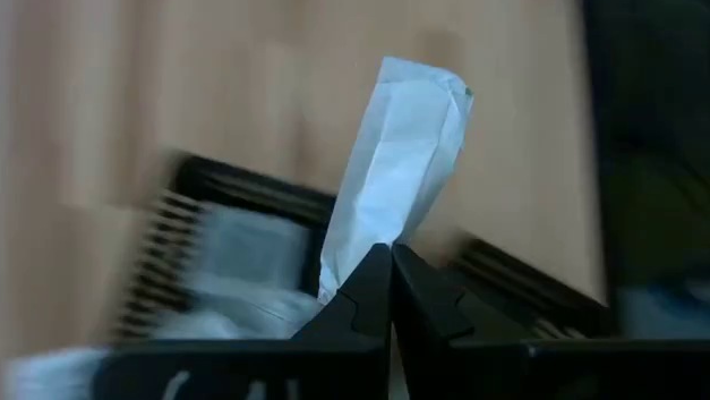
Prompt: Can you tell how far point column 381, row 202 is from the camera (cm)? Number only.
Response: 11.0

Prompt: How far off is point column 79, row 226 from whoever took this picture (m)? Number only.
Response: 0.222

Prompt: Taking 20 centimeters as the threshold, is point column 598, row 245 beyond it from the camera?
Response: yes

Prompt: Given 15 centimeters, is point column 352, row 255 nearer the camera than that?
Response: yes

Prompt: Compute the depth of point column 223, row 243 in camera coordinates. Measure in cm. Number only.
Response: 21.3

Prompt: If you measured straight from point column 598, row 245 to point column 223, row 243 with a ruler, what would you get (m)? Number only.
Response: 0.267

